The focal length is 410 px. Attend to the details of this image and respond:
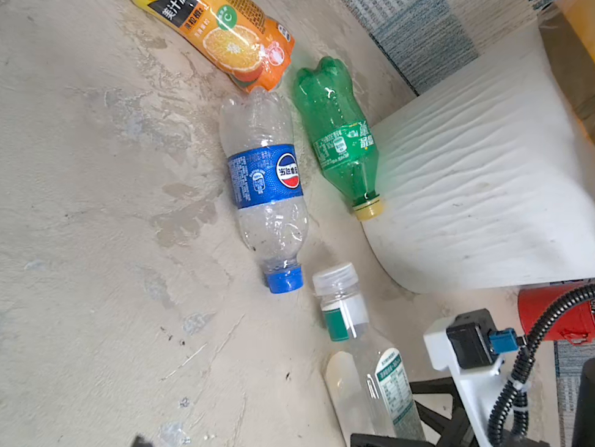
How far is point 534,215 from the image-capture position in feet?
1.097

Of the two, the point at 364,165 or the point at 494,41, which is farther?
the point at 494,41

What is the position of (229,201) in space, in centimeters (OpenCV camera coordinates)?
(-5.8, -1.8, 36.1)

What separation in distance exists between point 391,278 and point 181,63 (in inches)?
12.23

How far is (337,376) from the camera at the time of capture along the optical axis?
15.41 inches

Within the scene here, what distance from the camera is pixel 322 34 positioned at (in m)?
0.516

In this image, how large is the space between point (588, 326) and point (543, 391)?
152 millimetres

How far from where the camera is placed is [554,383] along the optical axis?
758mm

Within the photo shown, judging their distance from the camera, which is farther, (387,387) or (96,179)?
(387,387)

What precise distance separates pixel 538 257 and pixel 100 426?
36.3cm

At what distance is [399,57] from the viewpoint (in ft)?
2.092

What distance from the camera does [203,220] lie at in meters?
0.341

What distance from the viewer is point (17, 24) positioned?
28.5 cm

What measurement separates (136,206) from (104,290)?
0.060m

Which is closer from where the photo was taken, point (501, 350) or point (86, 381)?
point (86, 381)

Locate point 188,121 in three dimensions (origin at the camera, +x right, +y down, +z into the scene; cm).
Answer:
(-9.1, -8.0, 35.4)

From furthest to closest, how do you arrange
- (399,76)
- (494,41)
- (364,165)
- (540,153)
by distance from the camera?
1. (399,76)
2. (494,41)
3. (364,165)
4. (540,153)

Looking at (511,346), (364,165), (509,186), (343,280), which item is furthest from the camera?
(364,165)

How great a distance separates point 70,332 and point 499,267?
14.31 inches

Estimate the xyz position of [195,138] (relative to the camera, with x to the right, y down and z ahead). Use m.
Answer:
(-0.085, -0.067, 0.354)

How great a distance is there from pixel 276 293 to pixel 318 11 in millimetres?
347

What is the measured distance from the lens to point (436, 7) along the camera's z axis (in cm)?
56.5

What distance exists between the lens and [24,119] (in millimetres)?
273
